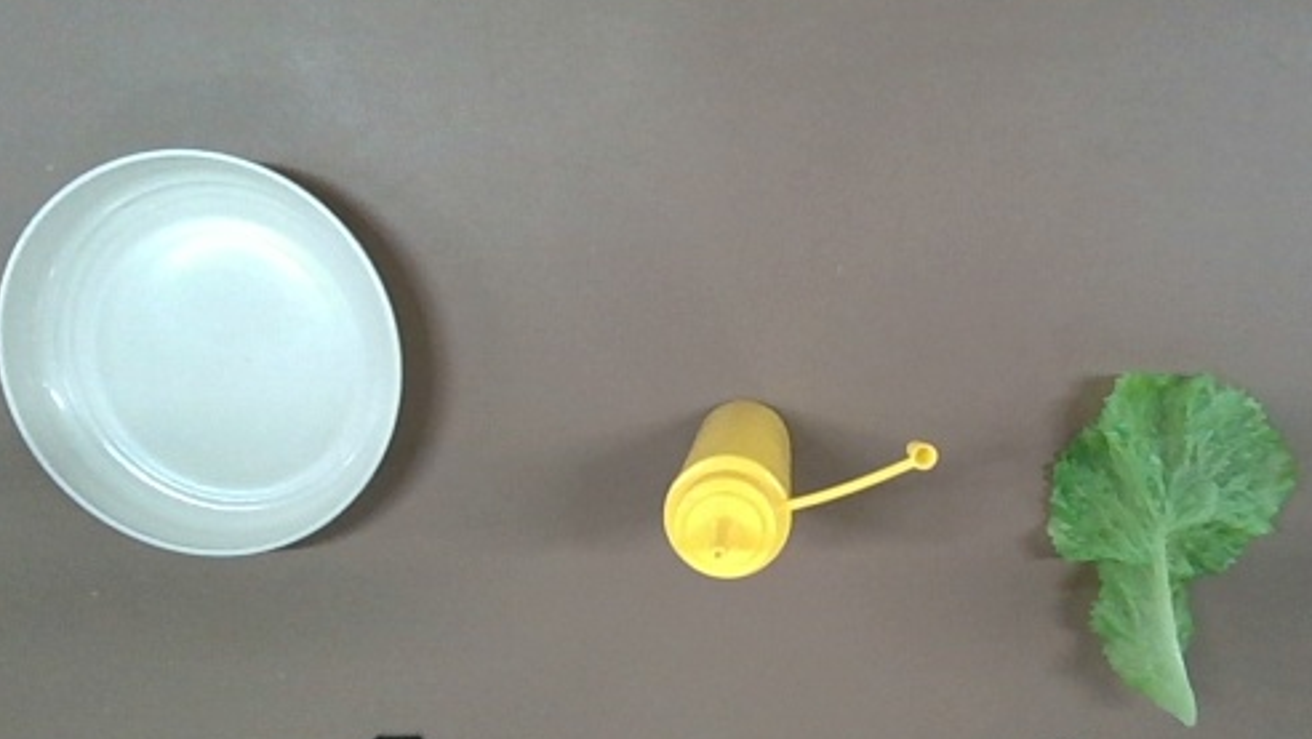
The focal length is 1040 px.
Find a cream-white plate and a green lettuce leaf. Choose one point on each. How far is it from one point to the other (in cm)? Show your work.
Cream-white plate: pixel (198, 345), depth ≈ 51.5 cm
Green lettuce leaf: pixel (1182, 473), depth ≈ 50.4 cm
Difference in the image plane ≈ 49.4 cm
Depth difference = 51.5 - 50.4 = 1.1 cm
Total distance = sqrt(difference in the image plane^2 + depth difference^2) = sqrt(49.4^2 + 1.1^2) = 49.4 cm
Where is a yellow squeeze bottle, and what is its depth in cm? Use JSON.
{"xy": [732, 508], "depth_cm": 37.4}
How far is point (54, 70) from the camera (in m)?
0.498
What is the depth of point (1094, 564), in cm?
53.2
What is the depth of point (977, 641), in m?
0.541
